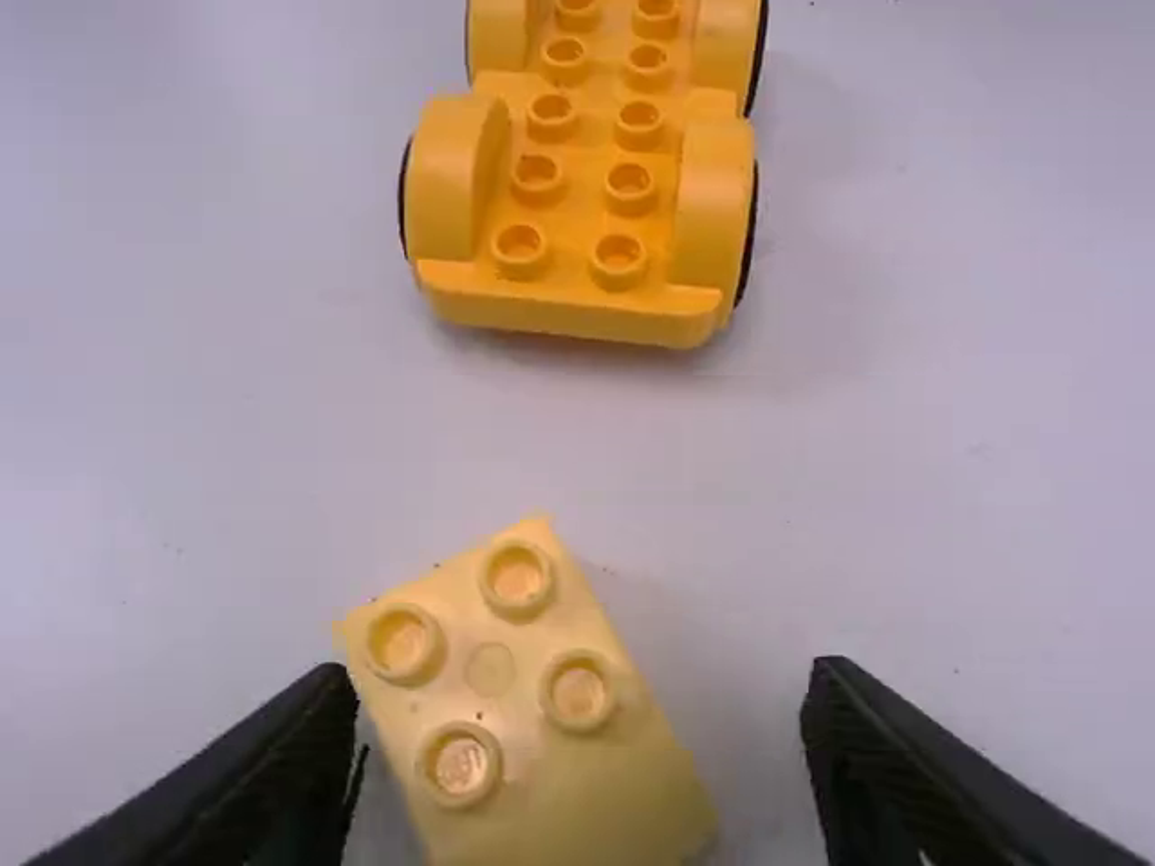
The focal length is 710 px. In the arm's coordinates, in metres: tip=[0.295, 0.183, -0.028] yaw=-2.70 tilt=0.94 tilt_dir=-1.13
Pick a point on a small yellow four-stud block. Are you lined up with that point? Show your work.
Small yellow four-stud block: pixel (497, 673)
Going straight down, the gripper lands at: (584, 700)
Error right in the picture ≈ -0.011 m
Error up in the picture ≈ 0.003 m
Picture right, in the arm's axes = (cos(yaw), sin(yaw)) = (cos(-2.70), sin(-2.70)) = (-0.904, -0.427)
Picture up, in the arm's axes = (-sin(yaw), cos(yaw)) = (0.427, -0.904)
Move = error right × picture right + error up × picture up = -0.011 × (-0.904, -0.427) + 0.003 × (0.427, -0.904) = (0.011, 0.002) m
Goal = tip + move = (0.295, 0.183) + (0.011, 0.002) = (0.306, 0.185) m
Length of the move = √(0.011² + 0.002²) = 0.011 m
Lined up (within 0.02 m)? 0.011 < 0.02, so yes
